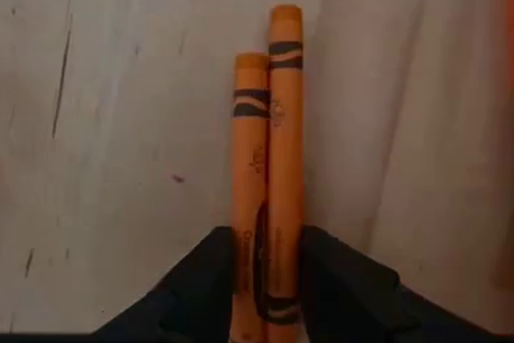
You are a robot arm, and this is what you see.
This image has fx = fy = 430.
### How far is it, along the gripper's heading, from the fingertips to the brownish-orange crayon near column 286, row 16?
Around 0.6 cm

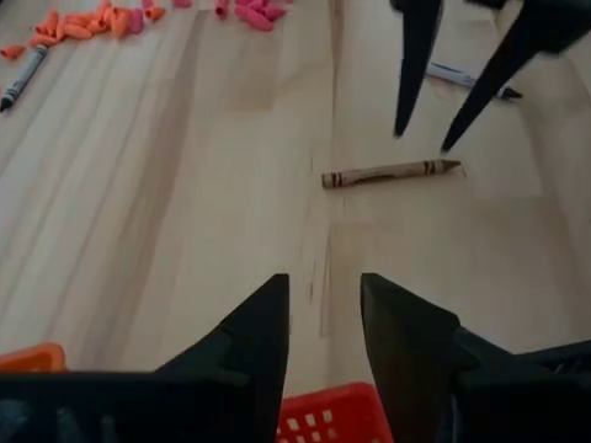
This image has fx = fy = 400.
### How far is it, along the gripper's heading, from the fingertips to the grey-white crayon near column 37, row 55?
Around 32.0 cm

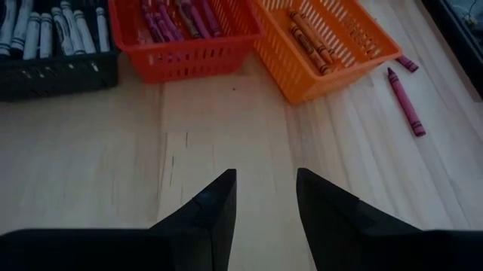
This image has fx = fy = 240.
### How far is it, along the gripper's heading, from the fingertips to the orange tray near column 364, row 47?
Around 17.7 cm

